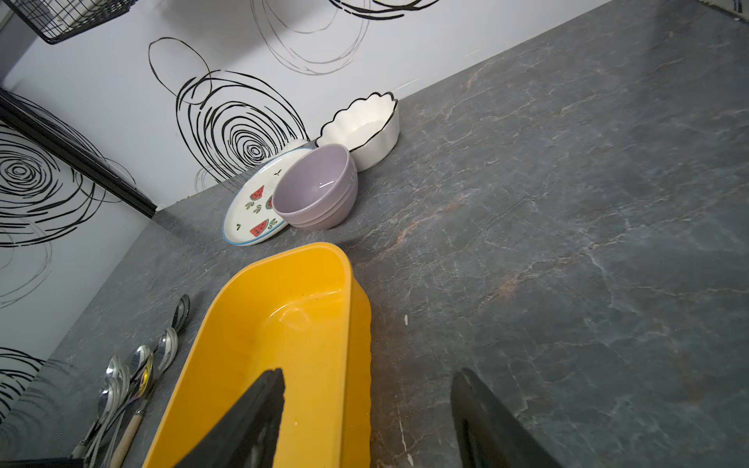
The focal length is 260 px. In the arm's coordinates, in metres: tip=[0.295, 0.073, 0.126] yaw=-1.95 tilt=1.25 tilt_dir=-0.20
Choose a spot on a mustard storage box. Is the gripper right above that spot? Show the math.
Mustard storage box: pixel (284, 307)
Spot straight below the gripper: (451, 432)
Gap right in the picture ~ -0.165 m
Gap up in the picture ~ 0.116 m
Picture right, in the arm's axes = (cos(yaw), sin(yaw)) = (cos(-1.95), sin(-1.95)) = (-0.370, -0.929)
Picture up, in the arm's axes = (-sin(yaw), cos(yaw)) = (0.929, -0.370)
Move = gap right * picture right + gap up * picture up = -0.165 * (-0.370, -0.929) + 0.116 * (0.929, -0.370) = (0.169, 0.110) m
New position = tip + move = (0.295, 0.073) + (0.169, 0.110) = (0.464, 0.183) m
Length of the move = sqrt(0.169**2 + 0.110**2) = 0.202 m
Lined up (within 0.02 m)? 0.202 >= 0.02, so no
